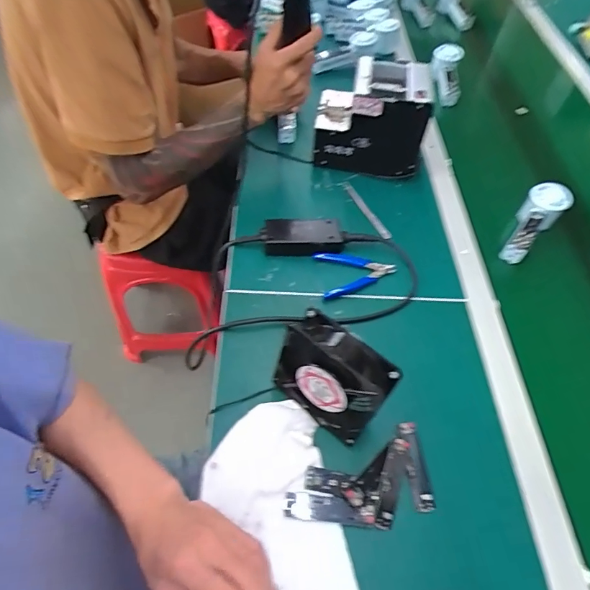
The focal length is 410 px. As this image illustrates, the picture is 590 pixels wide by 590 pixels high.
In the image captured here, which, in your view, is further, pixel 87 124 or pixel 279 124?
pixel 279 124

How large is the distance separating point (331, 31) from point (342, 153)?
568 mm

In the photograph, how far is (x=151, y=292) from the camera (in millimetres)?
1480

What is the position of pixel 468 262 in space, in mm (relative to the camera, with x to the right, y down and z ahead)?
(275, -51, 659)

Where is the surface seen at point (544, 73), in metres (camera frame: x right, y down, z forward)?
(0.734, -0.651, 1.220)

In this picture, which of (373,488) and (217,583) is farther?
(373,488)

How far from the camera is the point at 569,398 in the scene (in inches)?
27.65

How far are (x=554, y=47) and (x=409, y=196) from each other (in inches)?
33.30

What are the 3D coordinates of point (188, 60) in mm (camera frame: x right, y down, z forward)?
(-238, -523, 923)

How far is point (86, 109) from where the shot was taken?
56.6 cm

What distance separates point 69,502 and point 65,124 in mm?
504

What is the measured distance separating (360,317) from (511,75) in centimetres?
124.9

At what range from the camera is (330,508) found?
0.43 meters

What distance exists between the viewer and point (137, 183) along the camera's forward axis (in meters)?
0.68

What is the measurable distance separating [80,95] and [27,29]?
0.320ft

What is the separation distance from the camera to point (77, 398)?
41.6 cm

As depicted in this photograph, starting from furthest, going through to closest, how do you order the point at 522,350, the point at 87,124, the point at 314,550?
the point at 522,350 → the point at 87,124 → the point at 314,550

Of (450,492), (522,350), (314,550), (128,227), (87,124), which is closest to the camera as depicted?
(314,550)

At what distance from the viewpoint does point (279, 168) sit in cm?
77.5

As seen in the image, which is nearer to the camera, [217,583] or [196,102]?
[217,583]

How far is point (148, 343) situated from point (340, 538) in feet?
3.21

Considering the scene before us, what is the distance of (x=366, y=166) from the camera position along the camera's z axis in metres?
0.75

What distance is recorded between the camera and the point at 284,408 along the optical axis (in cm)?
48.5
